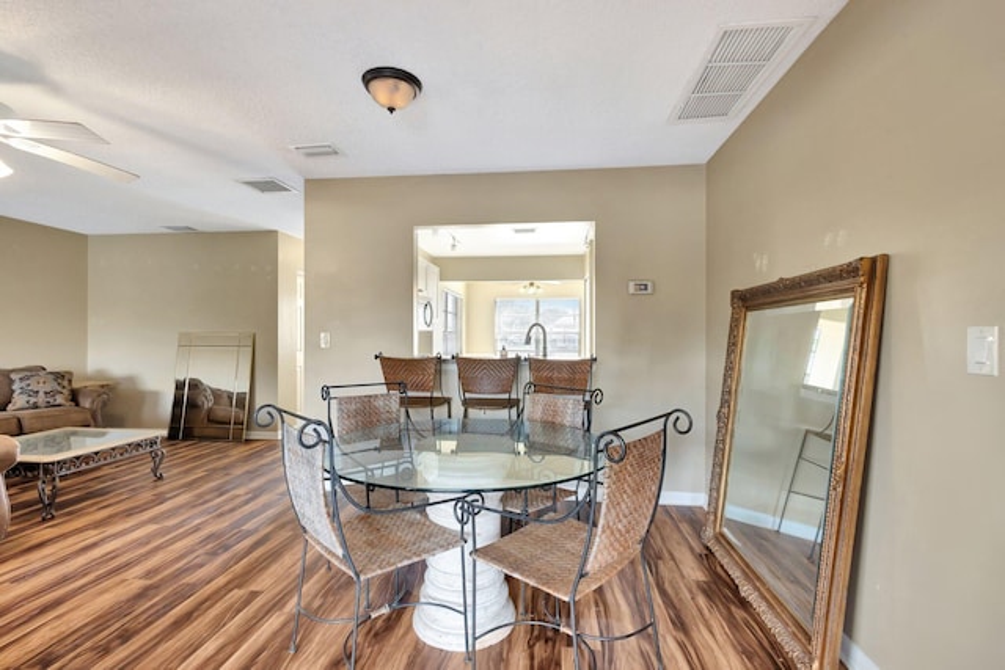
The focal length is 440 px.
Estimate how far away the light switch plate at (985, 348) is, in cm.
111.1
